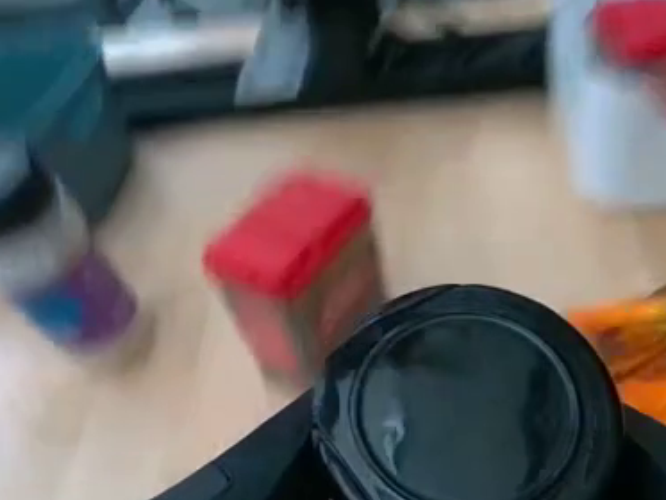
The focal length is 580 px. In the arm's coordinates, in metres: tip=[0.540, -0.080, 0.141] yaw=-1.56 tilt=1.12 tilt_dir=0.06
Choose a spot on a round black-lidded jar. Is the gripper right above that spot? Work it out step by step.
Round black-lidded jar: pixel (470, 408)
Spot straight below the gripper: (454, 426)
Gap right in the picture ≈ 0.003 m
Gap up in the picture ≈ -0.014 m (measured parallel to the ground, though from here the point appears above the landing spot)
Picture right, in the arm's axes = (cos(yaw), sin(yaw)) = (cos(-1.56), sin(-1.56)) = (0.011, -1.000)
Picture up, in the arm's axes = (-sin(yaw), cos(yaw)) = (1.000, 0.011)
Move = gap right · picture right + gap up · picture up = 0.003 · (0.011, -1.000) + (-0.014) · (1.000, 0.011) = (-0.014, -0.003) m
Target = tip + move = (0.540, -0.080) + (-0.014, -0.003) = (0.526, -0.083) m
Length of the move = √((-0.014)² + (-0.003)²) = 0.014 m
Lined up (within 0.02 m)? 0.014 < 0.02, so yes
